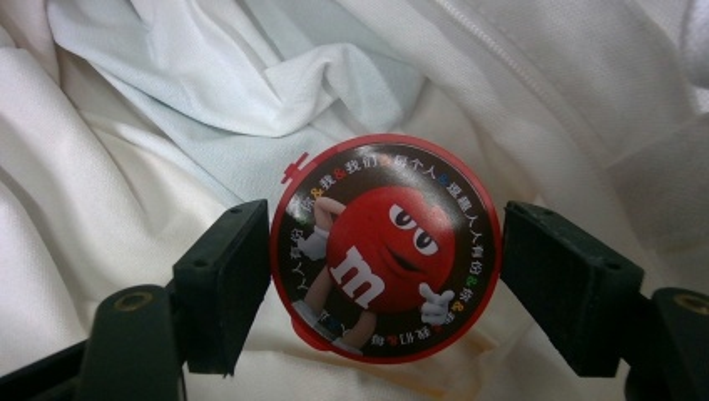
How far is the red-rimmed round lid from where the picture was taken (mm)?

96 millimeters

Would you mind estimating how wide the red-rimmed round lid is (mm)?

54 millimeters

